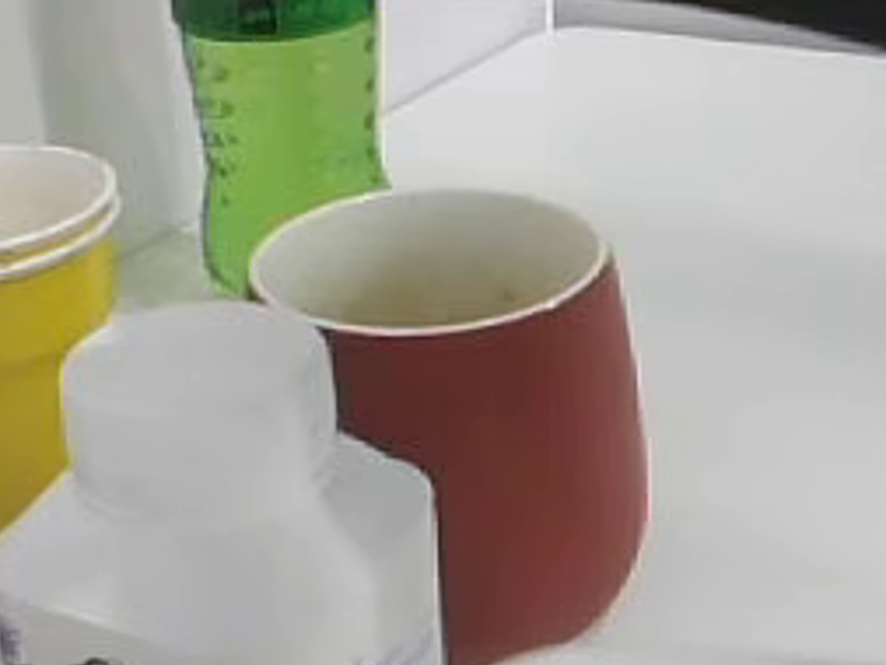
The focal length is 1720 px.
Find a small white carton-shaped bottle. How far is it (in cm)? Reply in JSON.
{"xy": [218, 575], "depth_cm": 23.9}
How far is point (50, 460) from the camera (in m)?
0.424
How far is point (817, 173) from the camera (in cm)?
60.6
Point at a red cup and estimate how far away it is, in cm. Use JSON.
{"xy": [471, 341], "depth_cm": 33.2}
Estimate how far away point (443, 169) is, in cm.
64.2
